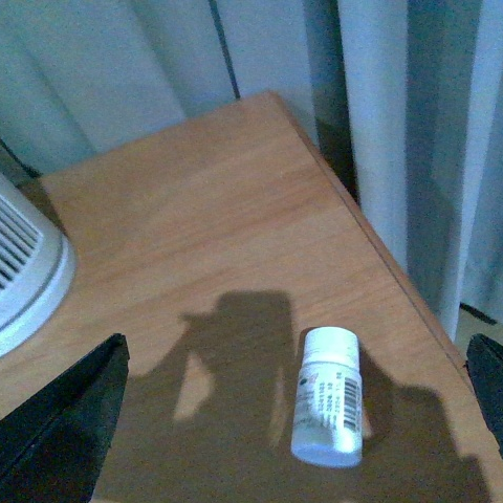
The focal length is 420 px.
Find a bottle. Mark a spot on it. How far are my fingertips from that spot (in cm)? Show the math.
Where the fingertips would meet: at (293, 350), depth ~ 10.0 cm
Bottle: at (329, 407), depth ~ 17.6 cm
Forward = object depth - fingertip depth = 17.6 - 10.0 = 7.6 cm
Right of the fingertips ~ 2.1 cm
Down from the fingertips ~ 4.1 cm
Total distance = sqrt(forward**2 + right**2 + down**2) = sqrt(7.6**2 + 2.1**2 + 4.1**2) = 8.9 cm
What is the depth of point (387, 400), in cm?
20.2
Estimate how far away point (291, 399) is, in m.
0.214
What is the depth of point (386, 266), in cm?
25.4
